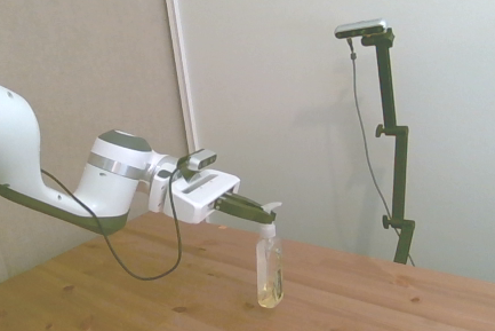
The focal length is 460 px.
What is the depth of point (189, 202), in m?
0.733
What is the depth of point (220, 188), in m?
0.822
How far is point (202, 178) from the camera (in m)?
0.862
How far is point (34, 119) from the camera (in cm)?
60.6
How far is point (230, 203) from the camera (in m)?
0.791
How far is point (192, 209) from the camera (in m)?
0.730
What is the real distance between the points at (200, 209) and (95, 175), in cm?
18.2
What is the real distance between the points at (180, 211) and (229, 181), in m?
0.156
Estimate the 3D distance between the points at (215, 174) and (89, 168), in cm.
24.9
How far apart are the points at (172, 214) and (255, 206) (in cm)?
14.9
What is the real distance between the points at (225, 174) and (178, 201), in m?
0.183
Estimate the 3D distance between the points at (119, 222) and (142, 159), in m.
0.113
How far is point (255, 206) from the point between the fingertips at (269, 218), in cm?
3.1
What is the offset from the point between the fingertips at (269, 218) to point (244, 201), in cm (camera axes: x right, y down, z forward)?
-4.2, -2.8, 2.0
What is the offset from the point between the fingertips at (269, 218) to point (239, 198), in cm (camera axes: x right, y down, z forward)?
-5.0, -3.2, 2.6
